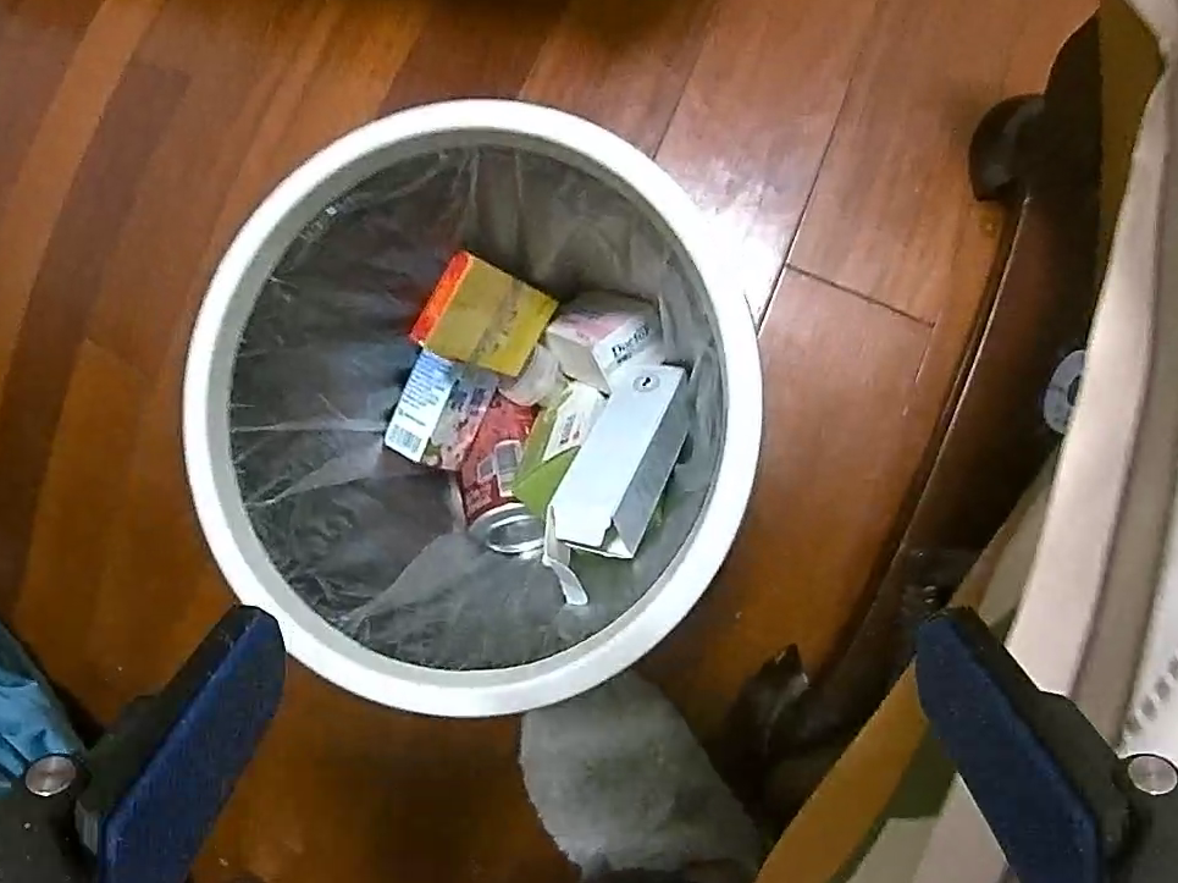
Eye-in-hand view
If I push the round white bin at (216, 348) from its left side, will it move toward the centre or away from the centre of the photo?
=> toward the centre
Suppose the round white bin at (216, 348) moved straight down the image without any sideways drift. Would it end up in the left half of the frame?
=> yes
